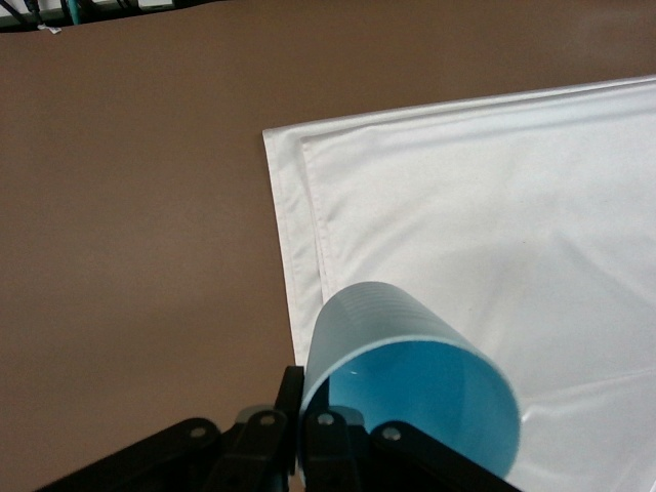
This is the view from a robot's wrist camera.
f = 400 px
The distance between the lens and the surface at 157,174 is 464 mm.
The camera sees the surface at 221,273 at a depth of 470 mm.
Measured point to point, the surface at 253,75 and the surface at 142,172 are 172 mm apart.
The distance from the surface at 273,139 to the surface at 157,174 is 142 mm.
The camera sees the surface at 133,17 at a depth of 456 mm.
